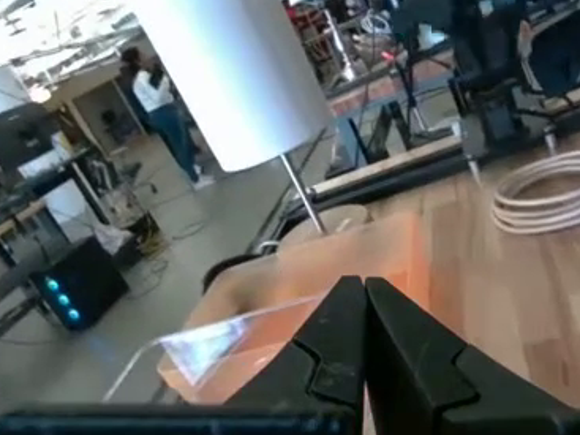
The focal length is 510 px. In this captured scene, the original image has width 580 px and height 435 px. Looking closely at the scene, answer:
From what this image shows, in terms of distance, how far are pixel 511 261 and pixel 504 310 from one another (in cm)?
7.8

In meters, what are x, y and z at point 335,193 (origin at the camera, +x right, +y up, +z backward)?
(0.081, 0.041, -0.892)

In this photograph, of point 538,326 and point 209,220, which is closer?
point 538,326

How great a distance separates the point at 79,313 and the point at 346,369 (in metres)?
3.910

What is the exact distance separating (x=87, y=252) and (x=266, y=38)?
3.605 metres

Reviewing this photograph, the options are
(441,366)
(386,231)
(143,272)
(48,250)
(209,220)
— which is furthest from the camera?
(209,220)

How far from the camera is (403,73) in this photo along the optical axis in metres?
1.893

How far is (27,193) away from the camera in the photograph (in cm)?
419.0

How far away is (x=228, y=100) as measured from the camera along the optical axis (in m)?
0.579

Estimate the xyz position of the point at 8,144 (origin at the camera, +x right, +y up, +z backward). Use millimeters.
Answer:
(-2262, 585, -4251)

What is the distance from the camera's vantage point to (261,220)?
4.059m

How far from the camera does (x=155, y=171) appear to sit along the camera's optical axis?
18.784ft

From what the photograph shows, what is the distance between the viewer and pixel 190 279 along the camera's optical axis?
11.929 feet

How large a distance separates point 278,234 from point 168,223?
4555 millimetres

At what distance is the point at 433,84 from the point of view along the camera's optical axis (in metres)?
1.896

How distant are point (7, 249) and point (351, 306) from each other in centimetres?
438.0

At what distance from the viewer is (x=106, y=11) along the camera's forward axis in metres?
5.357

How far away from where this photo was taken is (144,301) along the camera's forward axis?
364.7 cm

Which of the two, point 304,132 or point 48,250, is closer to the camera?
point 304,132

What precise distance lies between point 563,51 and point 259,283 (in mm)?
2245

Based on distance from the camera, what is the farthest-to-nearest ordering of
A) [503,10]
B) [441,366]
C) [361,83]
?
[361,83] > [503,10] > [441,366]

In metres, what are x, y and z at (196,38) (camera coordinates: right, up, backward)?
(-0.099, 0.190, -0.553)

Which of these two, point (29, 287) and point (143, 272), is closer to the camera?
point (29, 287)
